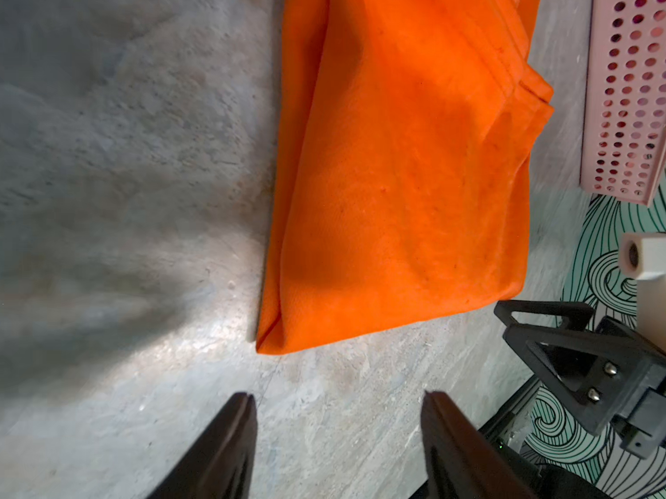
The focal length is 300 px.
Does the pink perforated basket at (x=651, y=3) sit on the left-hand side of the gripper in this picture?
no
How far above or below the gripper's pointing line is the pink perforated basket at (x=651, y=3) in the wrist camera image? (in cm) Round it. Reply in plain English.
15 cm up in the tool frame.
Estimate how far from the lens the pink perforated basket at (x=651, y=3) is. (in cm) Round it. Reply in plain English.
Somewhere near 28 cm.
